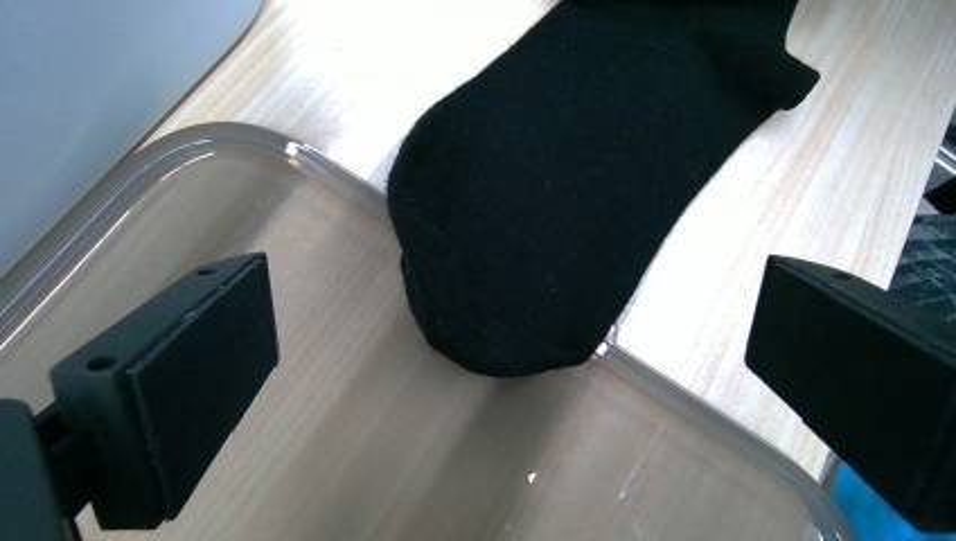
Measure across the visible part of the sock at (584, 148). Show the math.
Real span ≈ 8.1 cm
Endpoints: (485, 67), (673, 222)
Span in pixels = sqrt((673 - 485)^2 + (222 - 67)^2) = 244 px
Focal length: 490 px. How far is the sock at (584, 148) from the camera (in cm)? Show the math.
Depth = focal length * real span / span in pixels = 490 * 8.1 / 244 = 16.3 cm
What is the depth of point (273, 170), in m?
0.143
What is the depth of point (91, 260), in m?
0.129
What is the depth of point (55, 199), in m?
0.121
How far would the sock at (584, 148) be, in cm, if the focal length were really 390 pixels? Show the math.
Depth = focal length * real span / span in pixels = 390 * 8.1 / 244 = 12.9 cm
